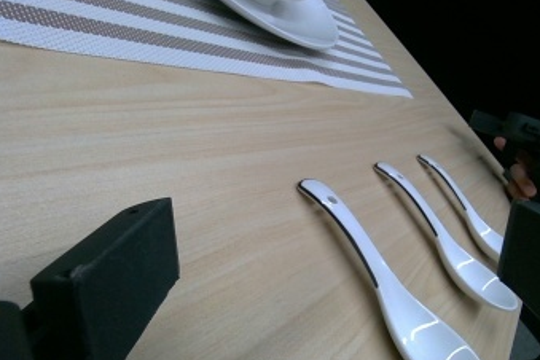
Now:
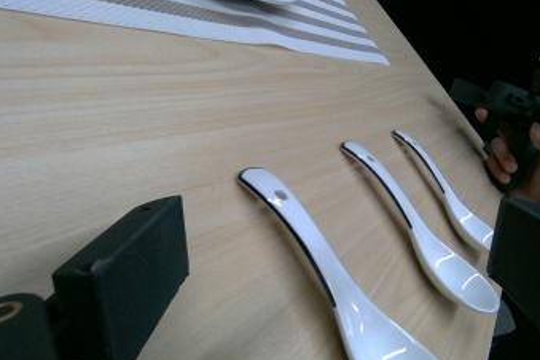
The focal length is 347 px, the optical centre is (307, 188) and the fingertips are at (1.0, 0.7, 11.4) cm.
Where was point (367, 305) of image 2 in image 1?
[402, 290]
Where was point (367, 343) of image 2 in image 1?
[404, 317]
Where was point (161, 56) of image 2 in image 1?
[236, 92]
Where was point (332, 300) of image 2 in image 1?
[375, 282]
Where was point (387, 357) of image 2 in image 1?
[421, 331]
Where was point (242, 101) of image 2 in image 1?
[296, 127]
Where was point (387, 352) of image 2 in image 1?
[421, 327]
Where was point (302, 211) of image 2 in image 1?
[349, 213]
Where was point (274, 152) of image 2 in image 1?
[323, 168]
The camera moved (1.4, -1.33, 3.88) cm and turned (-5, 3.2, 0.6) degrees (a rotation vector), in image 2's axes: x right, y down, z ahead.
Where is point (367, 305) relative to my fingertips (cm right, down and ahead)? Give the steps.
In image 1: (402, 290)
Lens distortion: small
Corrected for the turn = (402, 290) rotated by (5, -3.2, -0.6) degrees = (381, 256)
Disparity in y = 256 - 305 = -49 px
Pixels from centre = 256 - 188 = 68 px
Depth = (focal length · move down - pixels from centre · move ahead) / disparity = (347 · (-1.33) - 68 · 3.88) / (-49) = (-461.51 - 263.84) / (-49) = -725.35 / (-49) = 14.8 cm
Right of the camera = (x - centre x) · depth / focal length = (367 - 307) · 14.8 / 347 = 2.6 cm
Down from the camera = (y - centre y) · depth / focal length = (305 - 188) · 14.8 / 347 = 5.0 cm
Offset = (right, down, depth) - fingertips = (2.6, 5.0, 14.8) - (1.0, 0.7, 11.4) = (1.6, 4.3, 3.4) cm
Between the fingers? no
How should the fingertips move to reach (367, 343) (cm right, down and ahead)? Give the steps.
In image 1: (404, 317)
Lens distortion: small
Corrected for the turn = (404, 317) rotated by (5, -3.2, -0.6) degrees = (382, 281)
Disparity in y = 281 - 343 = -62 px
Pixels from centre = 281 - 188 = 93 px
Depth = (focal length · move down - pixels from centre · move ahead) / disparity = (347 · (-1.33) - 93 · 3.88) / (-62) = (-461.51 - 360.84) / (-62) = -822.35 / (-62) = 13.3 cm
Right of the camera = (x - centre x) · depth / focal length = (367 - 307) · 13.3 / 347 = 2.3 cm
Down from the camera = (y - centre y) · depth / focal length = (343 - 188) · 13.3 / 347 = 5.9 cm
Offset = (right, down, depth) - fingertips = (2.3, 5.9, 13.3) - (1.0, 0.7, 11.4) = (1.3, 5.2, 1.9) cm
Between the fingers? no
